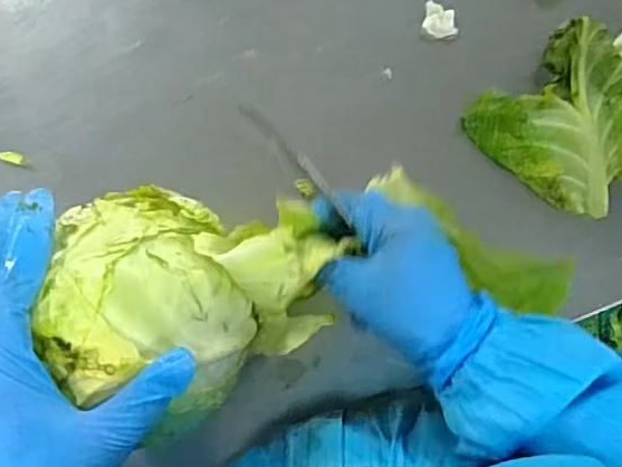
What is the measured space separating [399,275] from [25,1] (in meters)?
0.328

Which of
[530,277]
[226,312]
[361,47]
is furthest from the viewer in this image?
[361,47]

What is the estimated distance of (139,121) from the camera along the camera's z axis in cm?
46.0

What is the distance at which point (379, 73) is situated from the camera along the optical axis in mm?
451

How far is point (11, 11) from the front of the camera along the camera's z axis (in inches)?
18.49

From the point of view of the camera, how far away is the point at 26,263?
32.2cm

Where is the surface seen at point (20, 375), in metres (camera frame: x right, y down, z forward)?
(-0.135, 0.067, 0.307)

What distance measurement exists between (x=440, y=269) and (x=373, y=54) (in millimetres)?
171

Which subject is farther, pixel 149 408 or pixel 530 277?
pixel 530 277

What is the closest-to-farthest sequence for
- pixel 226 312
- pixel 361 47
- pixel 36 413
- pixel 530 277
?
pixel 36 413 < pixel 226 312 < pixel 530 277 < pixel 361 47

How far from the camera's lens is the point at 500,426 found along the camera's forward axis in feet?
1.046

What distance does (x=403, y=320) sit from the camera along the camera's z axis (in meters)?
0.341

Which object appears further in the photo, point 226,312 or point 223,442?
point 223,442

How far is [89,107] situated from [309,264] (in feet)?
0.700

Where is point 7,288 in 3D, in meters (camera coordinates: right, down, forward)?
(-0.143, 0.027, 0.315)

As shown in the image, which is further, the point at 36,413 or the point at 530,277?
the point at 530,277

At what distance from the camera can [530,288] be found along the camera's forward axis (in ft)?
1.336

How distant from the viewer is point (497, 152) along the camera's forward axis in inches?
17.18

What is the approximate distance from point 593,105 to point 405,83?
0.405 feet

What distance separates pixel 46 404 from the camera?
12.01 inches

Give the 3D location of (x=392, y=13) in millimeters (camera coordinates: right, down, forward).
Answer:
(56, -147, 449)

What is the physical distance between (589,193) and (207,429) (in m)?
0.305

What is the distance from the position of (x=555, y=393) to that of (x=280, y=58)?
0.930 feet
